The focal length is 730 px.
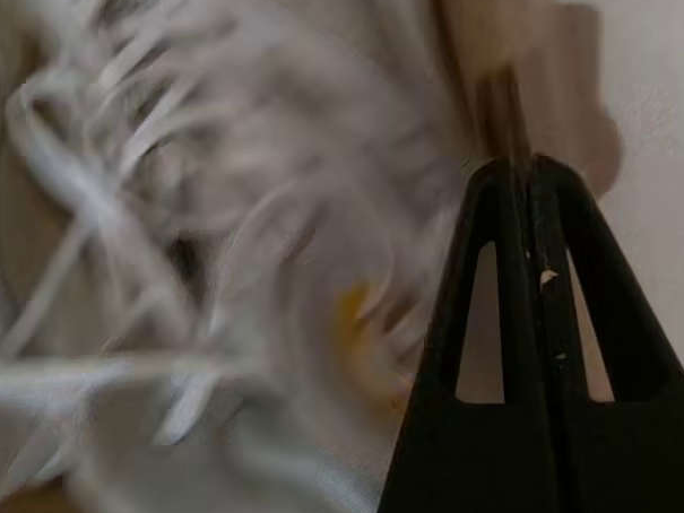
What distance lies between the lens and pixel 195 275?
20.6cm

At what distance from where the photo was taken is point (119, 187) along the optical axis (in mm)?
204

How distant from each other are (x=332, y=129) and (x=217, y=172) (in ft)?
0.106

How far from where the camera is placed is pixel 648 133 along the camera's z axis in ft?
0.751

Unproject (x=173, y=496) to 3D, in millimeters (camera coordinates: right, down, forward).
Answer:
(-46, 67, 219)

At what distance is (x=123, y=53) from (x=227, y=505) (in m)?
0.125

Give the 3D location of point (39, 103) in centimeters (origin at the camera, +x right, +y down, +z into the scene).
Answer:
(-8.1, -4.2, 21.0)

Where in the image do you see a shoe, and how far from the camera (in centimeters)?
(110,133), 20.1 centimeters

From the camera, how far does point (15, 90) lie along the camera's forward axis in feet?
0.745

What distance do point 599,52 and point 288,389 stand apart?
0.461 ft

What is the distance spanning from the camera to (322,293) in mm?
194

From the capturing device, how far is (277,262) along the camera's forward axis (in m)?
0.196

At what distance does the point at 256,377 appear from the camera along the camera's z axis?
20.4 cm

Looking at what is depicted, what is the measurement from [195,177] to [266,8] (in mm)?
48

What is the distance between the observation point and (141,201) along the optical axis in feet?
0.669
